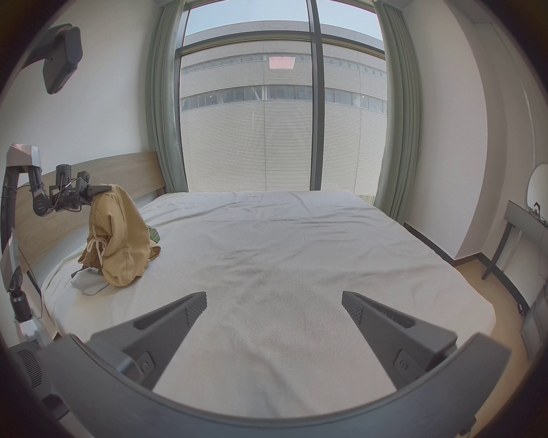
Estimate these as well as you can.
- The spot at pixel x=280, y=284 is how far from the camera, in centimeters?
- 39.4 centimeters
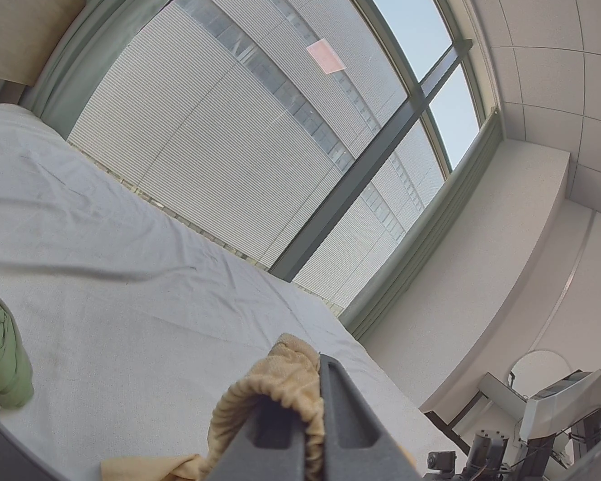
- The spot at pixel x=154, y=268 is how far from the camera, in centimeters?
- 54.1 centimeters
